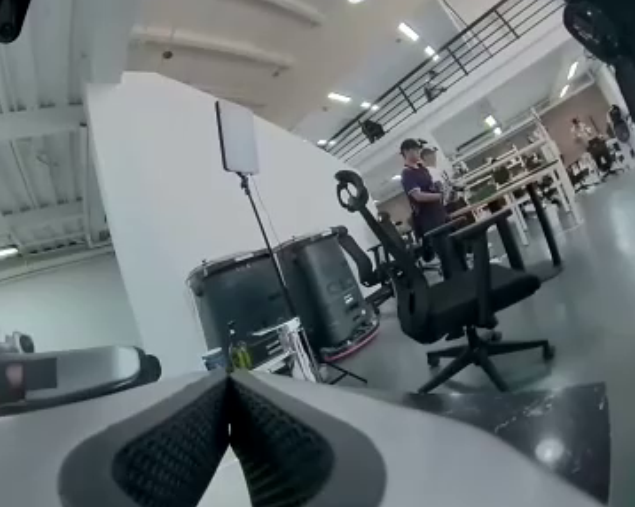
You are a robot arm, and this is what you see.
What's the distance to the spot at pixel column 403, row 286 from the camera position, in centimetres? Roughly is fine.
About 125 cm from the camera.

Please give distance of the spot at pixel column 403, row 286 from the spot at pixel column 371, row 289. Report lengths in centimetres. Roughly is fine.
~242 cm

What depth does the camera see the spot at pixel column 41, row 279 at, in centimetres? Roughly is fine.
280 cm or so.

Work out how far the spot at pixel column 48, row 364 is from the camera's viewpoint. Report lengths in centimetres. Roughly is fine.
About 10 cm.

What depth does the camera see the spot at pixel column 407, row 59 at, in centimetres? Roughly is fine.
Around 648 cm.

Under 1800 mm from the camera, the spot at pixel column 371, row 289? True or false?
False

